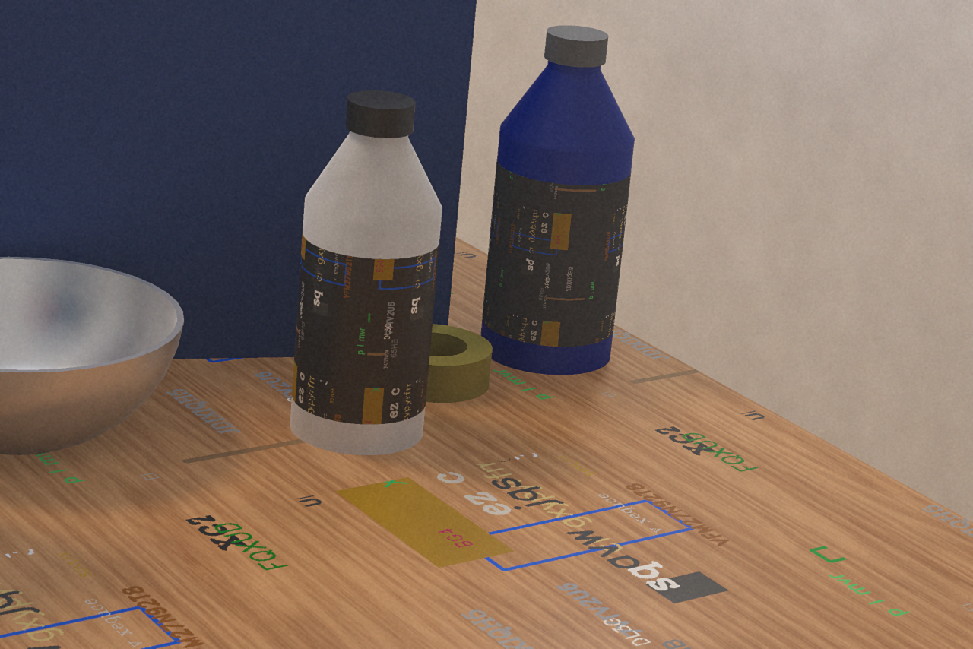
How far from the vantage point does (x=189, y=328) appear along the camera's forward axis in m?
1.228

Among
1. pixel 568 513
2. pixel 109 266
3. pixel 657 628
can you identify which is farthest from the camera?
pixel 109 266

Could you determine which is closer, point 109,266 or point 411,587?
point 411,587

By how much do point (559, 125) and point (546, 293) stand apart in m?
0.084

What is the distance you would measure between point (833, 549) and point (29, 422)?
0.345 metres

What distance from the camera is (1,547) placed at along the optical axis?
1023 mm

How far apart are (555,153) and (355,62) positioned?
10.5 cm

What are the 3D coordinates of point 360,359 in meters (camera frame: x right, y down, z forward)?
(-0.056, 0.015, 1.126)

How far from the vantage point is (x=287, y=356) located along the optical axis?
1.247m

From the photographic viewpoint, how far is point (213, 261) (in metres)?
1.219

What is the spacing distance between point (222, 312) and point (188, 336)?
20mm

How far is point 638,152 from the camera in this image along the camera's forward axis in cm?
168.4

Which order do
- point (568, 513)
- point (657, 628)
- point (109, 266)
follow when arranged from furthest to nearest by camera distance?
point (109, 266)
point (568, 513)
point (657, 628)

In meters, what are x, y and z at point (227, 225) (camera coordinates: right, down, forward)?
(-0.123, -0.047, 1.214)

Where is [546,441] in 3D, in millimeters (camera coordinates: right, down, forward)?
(28, 54, 1175)

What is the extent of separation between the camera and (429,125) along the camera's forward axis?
122.3 centimetres

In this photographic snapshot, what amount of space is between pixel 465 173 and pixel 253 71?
2.203 feet

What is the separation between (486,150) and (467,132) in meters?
0.026

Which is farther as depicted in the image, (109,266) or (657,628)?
(109,266)

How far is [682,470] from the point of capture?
1.158 metres

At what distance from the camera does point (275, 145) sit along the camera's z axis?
3.958ft

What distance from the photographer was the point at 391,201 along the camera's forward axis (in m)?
1.108

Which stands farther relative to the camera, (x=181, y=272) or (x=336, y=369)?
(x=181, y=272)
